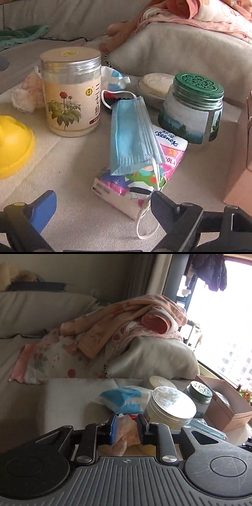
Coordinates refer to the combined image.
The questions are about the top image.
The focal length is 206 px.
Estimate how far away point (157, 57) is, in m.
0.370
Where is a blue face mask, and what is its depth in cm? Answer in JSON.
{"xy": [132, 136], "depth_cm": 21.1}
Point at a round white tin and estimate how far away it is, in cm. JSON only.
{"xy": [155, 84], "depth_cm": 31.3}
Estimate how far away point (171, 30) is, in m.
0.329
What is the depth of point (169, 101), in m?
0.238
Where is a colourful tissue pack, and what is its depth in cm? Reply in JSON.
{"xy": [139, 175], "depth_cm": 17.8}
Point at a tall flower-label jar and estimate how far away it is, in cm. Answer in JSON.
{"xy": [73, 92], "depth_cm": 22.5}
